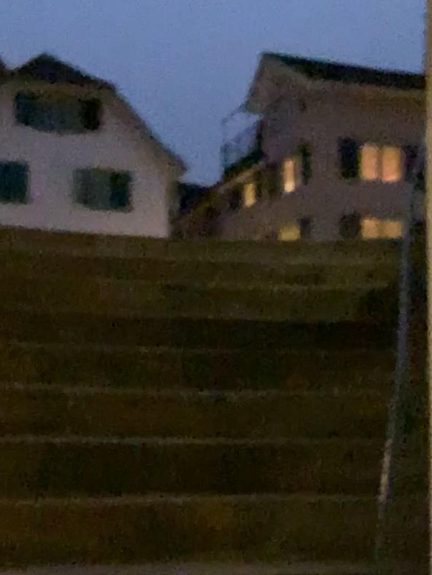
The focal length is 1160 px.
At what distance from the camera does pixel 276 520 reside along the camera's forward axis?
3274 millimetres

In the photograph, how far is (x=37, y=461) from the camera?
11.3 feet

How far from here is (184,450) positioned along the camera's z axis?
366 centimetres

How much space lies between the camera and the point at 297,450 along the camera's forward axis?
372 centimetres

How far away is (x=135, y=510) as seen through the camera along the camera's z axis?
3251 millimetres
